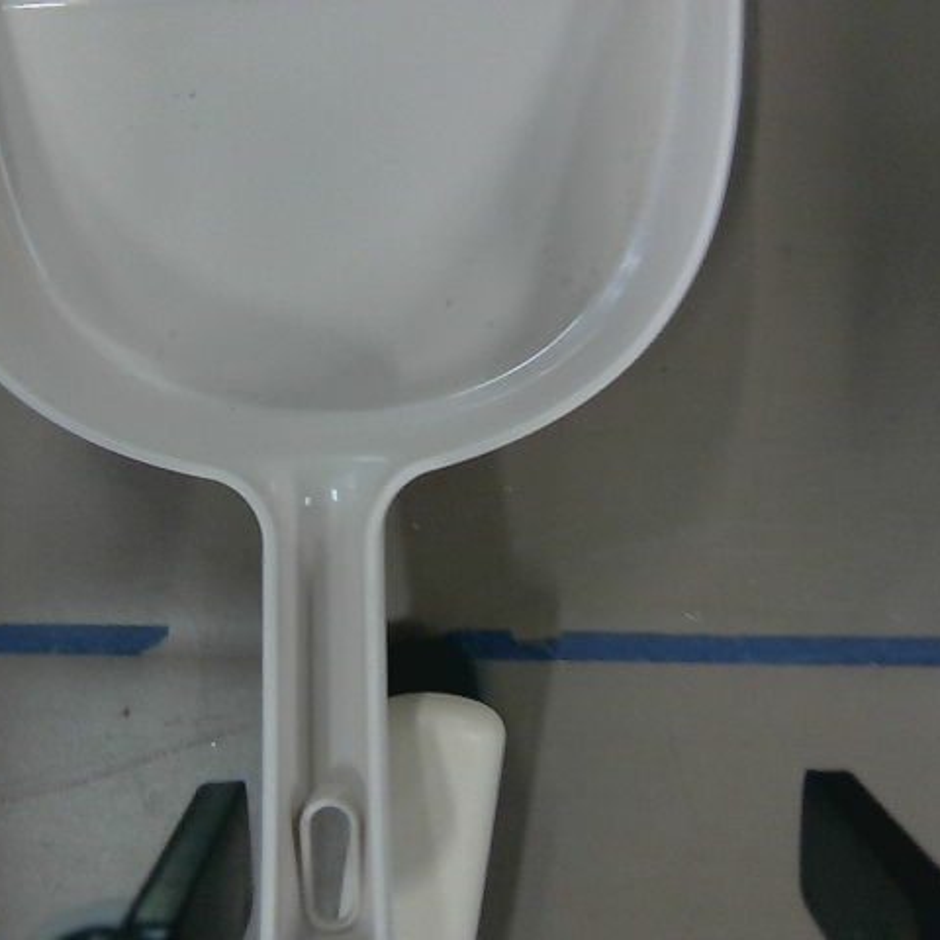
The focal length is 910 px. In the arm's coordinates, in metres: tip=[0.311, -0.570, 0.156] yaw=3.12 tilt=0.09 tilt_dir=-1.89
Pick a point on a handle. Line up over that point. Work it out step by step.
Handle: at (326, 792)
Where the gripper would land: (475, 630)
Error right in the picture ≈ -0.041 m
Error up in the picture ≈ -0.024 m
Picture right, in the arm's axes = (cos(yaw), sin(yaw)) = (cos(3.12), sin(3.12)) = (-1.000, 0.022)
Picture up, in the arm's axes = (-sin(yaw), cos(yaw)) = (-0.022, -1.000)
Move = error right × picture right + error up × picture up = -0.041 × (-1.000, 0.022) + (-0.024) × (-0.022, -1.000) = (0.042, 0.023) m
New position = tip + move = (0.311, -0.570) + (0.042, 0.023) = (0.353, -0.547) m
Distance to move = √(0.042² + 0.023²) = 0.048 m
Lined up already (within 0.02 m)? 0.048 ≥ 0.02, so no
